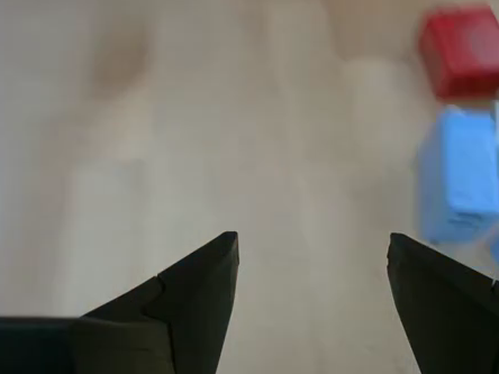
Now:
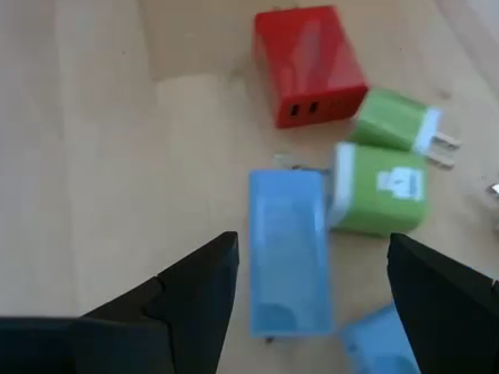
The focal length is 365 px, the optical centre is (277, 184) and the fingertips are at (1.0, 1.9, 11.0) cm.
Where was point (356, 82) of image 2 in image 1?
out of view
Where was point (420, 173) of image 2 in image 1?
out of view
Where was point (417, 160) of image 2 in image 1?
out of view
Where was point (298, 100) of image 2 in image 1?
[461, 75]
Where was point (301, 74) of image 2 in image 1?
[464, 56]
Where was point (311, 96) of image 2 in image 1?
[472, 72]
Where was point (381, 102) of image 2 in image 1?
out of view
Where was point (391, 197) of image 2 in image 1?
out of view
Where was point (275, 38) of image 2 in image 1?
[443, 30]
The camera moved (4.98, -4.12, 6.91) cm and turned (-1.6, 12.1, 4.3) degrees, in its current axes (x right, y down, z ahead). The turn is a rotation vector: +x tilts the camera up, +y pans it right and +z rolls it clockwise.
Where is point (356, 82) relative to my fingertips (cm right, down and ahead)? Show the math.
In image 1: out of view, so can't triangulate
Estimated depth ≈ 17.4 cm
Right of the camera = (x - centre x) × depth / focal length = (356 - 277) × 17.4 / 365 = 3.8 cm
Down from the camera = (y - centre y) × depth / focal length = (82 - 184) × 17.4 / 365 = -4.9 cm
Offset = (right, down, depth) - fingertips = (3.8, -4.9, 17.4) - (1.0, 1.9, 11.0) = (2.8, -6.8, 6.4) cm
Would closing now pinch that exact spot? no
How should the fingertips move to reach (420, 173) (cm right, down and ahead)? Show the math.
In image 1: out of view, so can't triangulate
Estimated depth ≈ 15.0 cm
Right of the camera = (x - centre x) × depth / focal length = (420 - 277) × 15.0 / 365 = 5.9 cm
Down from the camera = (y - centre y) × depth / focal length = (173 - 184) × 15.0 / 365 = -0.5 cm
Offset = (right, down, depth) - fingertips = (5.9, -0.5, 15.0) - (1.0, 1.9, 11.0) = (4.9, -2.4, 4.0) cm
Would closing now pinch that exact spot? no
